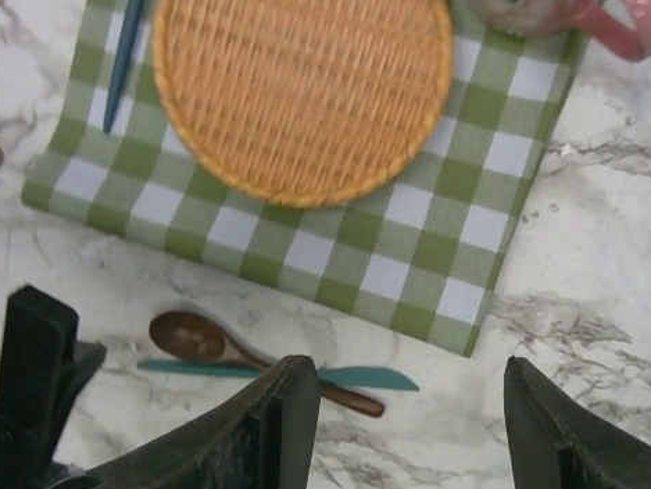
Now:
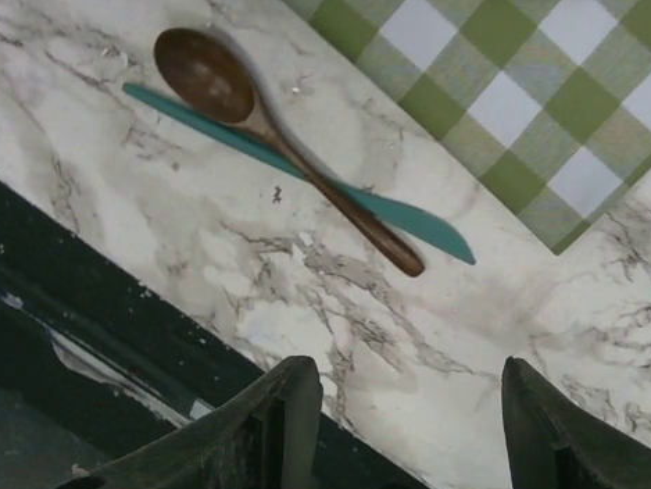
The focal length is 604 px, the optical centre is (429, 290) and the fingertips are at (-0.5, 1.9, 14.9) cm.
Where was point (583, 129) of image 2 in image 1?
[444, 266]
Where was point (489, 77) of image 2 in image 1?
[366, 260]
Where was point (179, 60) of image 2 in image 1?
[167, 333]
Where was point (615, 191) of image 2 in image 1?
[484, 297]
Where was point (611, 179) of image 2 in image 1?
[477, 291]
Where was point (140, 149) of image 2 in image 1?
[160, 404]
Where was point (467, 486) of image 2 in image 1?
out of view
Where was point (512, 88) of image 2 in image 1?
[384, 261]
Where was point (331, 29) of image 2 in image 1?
[254, 274]
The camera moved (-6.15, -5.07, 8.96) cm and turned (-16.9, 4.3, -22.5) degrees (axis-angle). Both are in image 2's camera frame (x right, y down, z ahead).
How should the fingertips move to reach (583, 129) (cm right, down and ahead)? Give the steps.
Same point in image 1: (444, 266)
Lens distortion: small
Corrected for the turn = (444, 266) rotated by (16.9, -4.3, 22.5) degrees = (444, 84)
Disparity in x = 444 - 583 = -139 px
Pixels from centre = 444 - 429 = 15 px
Depth = (focal length * move right - pixels from centre * move ahead) / disparity = (604 * (-6.15) - 15 * 8.96) / (-139) = (-3714.6 - 134.4) / (-139) = -3849 / (-139) = 27.7 cm
Right of the camera = (x - centre x) * depth / focal length = (583 - 429) * 27.7 / 604 = 7.1 cm
Down from the camera = (y - centre y) * depth / focal length = (129 - 290) * 27.7 / 604 = -7.4 cm
Offset = (right, down, depth) - fingertips = (7.1, -7.4, 27.7) - (-0.5, 1.9, 14.9) = (7.6, -9.3, 12.8) cm
Is that point where the fingertips would close? no
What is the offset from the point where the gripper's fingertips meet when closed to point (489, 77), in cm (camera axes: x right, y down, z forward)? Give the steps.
Same point in image 1: (366, 260)
Lens distortion: small
Corrected for the turn = (366, 260) rotated by (16.9, -4.3, 22.5) degrees = (369, 43)
Disparity in x = 369 - 489 = -120 px
Pixels from centre = 369 - 429 = -60 px
Depth = (focal length * move right - pixels from centre * move ahead) / disparity = (604 * (-6.15) - (-60) * 8.96) / (-120) = (-3714.6 - (-537.6)) / (-120) = -3177 / (-120) = 26.5 cm
Right of the camera = (x - centre x) * depth / focal length = (489 - 429) * 26.5 / 604 = 2.6 cm
Down from the camera = (y - centre y) * depth / focal length = (77 - 290) * 26.5 / 604 = -9.3 cm
Offset = (right, down, depth) - fingertips = (2.6, -9.3, 26.5) - (-0.5, 1.9, 14.9) = (3.1, -11.2, 11.6) cm
Is that point where the fingertips would close? no
